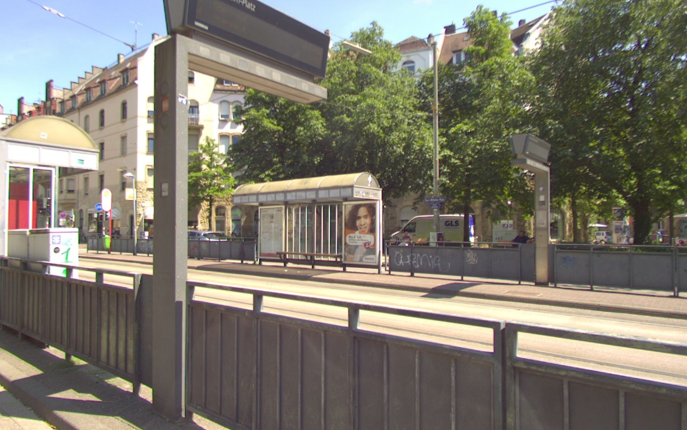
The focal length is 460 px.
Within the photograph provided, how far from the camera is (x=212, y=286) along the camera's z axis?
37.8 ft

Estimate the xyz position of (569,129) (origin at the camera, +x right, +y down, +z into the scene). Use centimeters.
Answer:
(845, -312, 1807)

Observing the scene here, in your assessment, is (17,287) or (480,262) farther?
(480,262)

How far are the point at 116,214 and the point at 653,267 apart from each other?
44.9 meters

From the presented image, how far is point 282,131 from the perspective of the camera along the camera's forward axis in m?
30.9

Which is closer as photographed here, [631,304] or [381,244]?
[631,304]

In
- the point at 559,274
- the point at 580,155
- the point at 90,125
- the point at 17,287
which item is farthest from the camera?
the point at 90,125

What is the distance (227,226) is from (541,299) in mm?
38698

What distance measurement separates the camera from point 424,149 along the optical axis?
24139mm

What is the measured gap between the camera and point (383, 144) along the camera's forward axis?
78.2 ft

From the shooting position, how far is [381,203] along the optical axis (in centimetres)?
1359

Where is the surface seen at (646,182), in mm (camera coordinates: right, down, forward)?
(11580, -1209, 18751)

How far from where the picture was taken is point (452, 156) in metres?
24.5

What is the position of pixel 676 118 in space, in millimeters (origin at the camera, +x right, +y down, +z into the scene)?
(13546, -3832, 20078)

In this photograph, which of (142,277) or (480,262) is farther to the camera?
(142,277)

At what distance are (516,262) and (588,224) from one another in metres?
37.5

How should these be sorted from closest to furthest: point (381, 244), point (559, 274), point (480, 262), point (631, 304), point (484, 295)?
point (631, 304)
point (484, 295)
point (559, 274)
point (480, 262)
point (381, 244)

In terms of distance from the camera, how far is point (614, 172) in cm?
1773

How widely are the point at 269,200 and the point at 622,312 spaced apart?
9.68m

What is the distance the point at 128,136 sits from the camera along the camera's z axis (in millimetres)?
43162

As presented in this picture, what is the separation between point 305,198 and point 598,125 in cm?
1174

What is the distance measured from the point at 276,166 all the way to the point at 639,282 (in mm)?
21901

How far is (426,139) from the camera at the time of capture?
75.8ft
